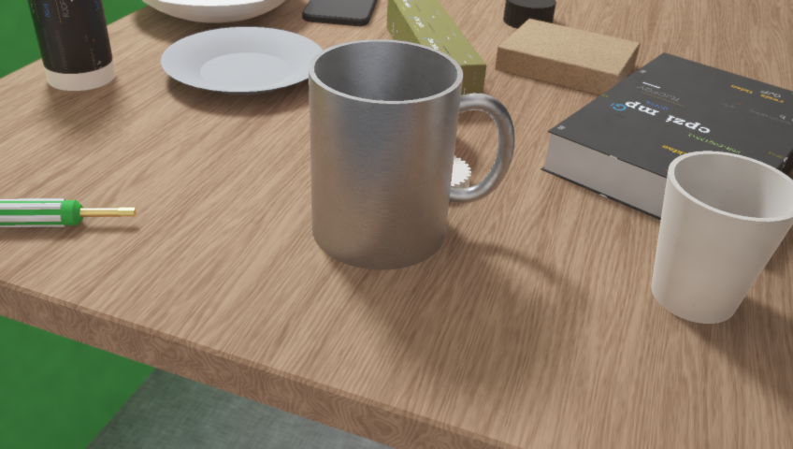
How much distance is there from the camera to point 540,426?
13.80 inches

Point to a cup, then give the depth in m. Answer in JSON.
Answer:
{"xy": [715, 240], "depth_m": 0.376}

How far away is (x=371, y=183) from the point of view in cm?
40.5

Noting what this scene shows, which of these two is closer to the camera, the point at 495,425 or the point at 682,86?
the point at 495,425

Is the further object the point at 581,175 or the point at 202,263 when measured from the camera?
the point at 581,175

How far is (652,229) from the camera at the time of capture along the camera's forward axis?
19.24 inches

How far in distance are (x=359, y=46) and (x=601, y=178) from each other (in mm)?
197

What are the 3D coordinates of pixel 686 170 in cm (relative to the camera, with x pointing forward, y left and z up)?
(41.5, -16.4, 3.0)

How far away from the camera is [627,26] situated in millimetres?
802

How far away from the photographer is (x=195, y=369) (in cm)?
39.3

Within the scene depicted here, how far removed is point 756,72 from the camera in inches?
28.16

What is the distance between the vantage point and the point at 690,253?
0.39 metres

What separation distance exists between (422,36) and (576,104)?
0.15 meters

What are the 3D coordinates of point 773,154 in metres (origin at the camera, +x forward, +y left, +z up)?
(0.513, -0.264, 0.049)

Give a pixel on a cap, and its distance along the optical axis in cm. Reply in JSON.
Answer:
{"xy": [528, 11], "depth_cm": 76.5}

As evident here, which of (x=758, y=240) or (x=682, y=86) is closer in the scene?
(x=758, y=240)

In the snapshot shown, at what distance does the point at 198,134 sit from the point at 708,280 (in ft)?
1.23

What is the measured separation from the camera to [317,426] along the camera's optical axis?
143.9 cm

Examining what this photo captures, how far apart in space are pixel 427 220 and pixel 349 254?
51 millimetres
